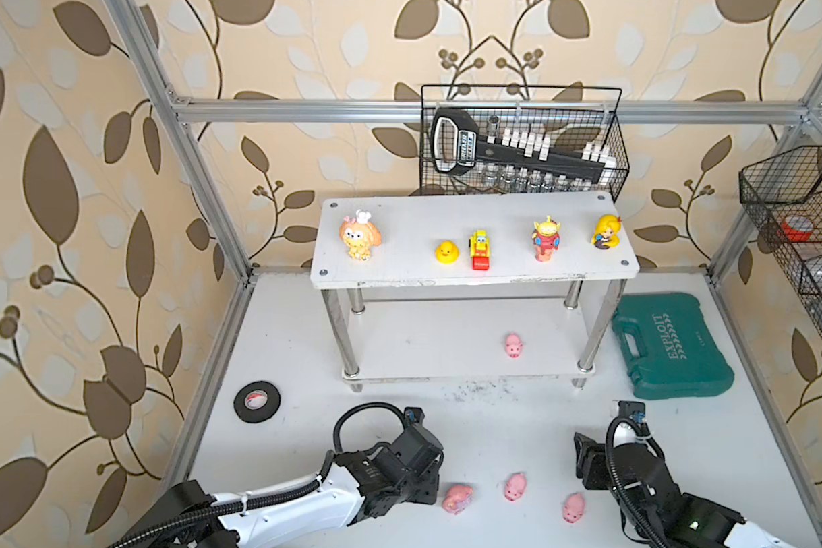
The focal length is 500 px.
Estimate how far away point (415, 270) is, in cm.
74.8
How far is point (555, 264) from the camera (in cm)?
76.2
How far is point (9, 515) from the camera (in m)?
0.633
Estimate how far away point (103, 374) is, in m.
0.783
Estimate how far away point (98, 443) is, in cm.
76.9
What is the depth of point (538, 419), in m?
0.960
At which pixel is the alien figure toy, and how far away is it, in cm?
(546, 237), 71.7 cm
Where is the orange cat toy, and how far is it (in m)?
(359, 236), 0.722 m
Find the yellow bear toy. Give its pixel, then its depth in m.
(606, 235), 0.761 m
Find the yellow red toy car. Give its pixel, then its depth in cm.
(479, 242), 75.0 cm
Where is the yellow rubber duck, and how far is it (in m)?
(447, 251), 0.739 m
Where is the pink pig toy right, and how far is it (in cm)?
(513, 346), 97.6 cm
